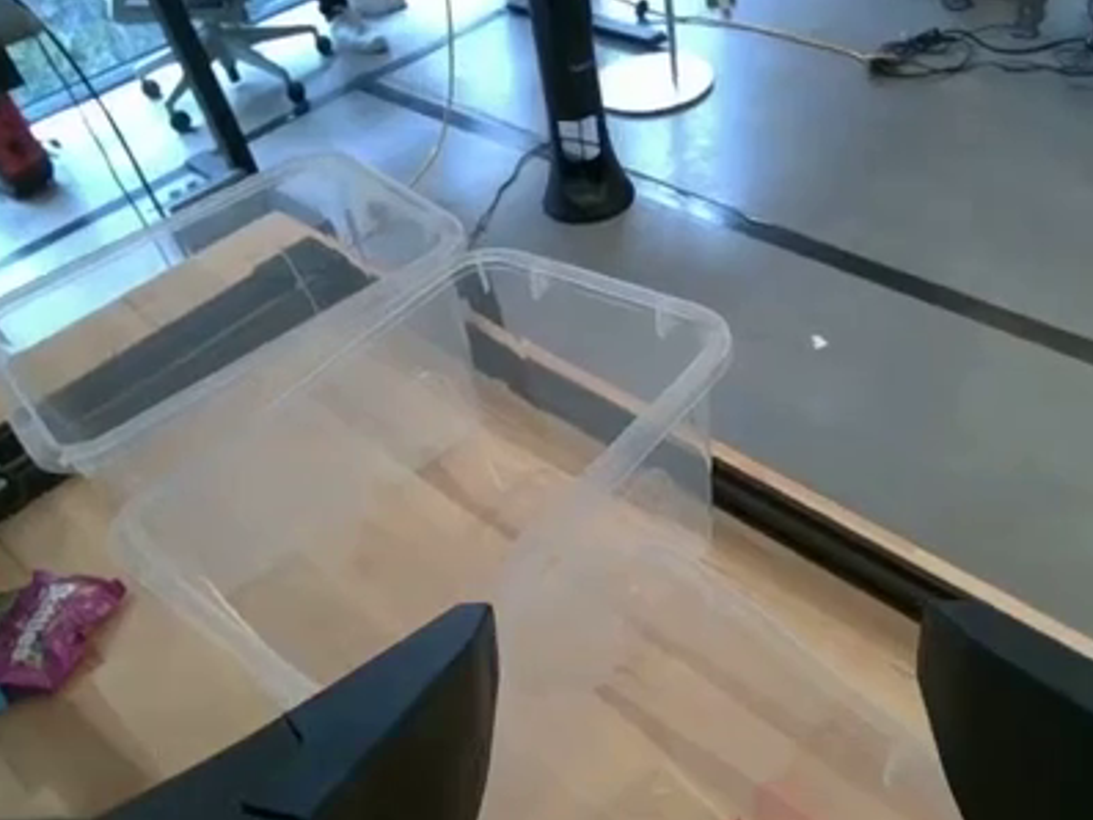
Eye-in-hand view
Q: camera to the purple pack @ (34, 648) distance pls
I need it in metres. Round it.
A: 0.52 m.
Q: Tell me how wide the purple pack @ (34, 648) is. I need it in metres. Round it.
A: 0.08 m.
